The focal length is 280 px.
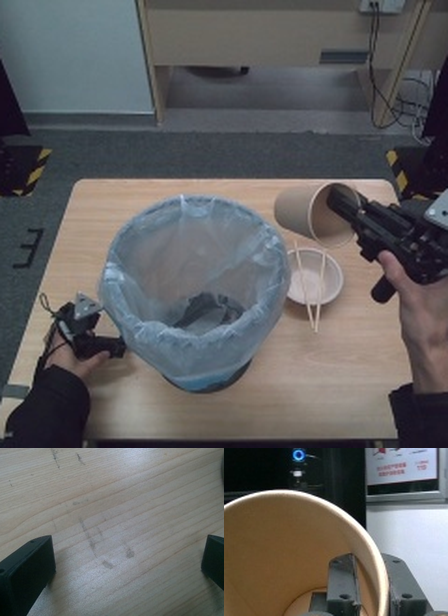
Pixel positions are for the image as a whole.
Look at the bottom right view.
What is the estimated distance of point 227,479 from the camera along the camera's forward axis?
1403mm

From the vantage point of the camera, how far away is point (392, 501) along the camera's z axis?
5.878 feet

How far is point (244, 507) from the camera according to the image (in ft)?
0.407

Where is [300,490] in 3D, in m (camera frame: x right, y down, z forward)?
(-0.210, -0.237, 1.670)

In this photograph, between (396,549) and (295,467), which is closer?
(295,467)

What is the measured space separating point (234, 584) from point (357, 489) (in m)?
1.542

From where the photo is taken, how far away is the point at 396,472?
67.97 inches

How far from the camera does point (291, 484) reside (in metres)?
1.648

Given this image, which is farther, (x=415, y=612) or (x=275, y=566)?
(x=275, y=566)

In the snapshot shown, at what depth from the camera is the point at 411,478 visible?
1.655 meters

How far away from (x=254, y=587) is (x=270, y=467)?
1.477 metres

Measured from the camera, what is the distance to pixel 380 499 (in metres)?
1.838

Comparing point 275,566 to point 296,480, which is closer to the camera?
point 275,566

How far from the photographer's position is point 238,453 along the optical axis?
143.7 cm

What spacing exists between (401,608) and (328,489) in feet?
5.476

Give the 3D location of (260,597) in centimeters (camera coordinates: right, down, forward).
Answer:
(-4.7, 4.1, 17.1)

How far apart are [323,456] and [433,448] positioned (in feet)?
2.045
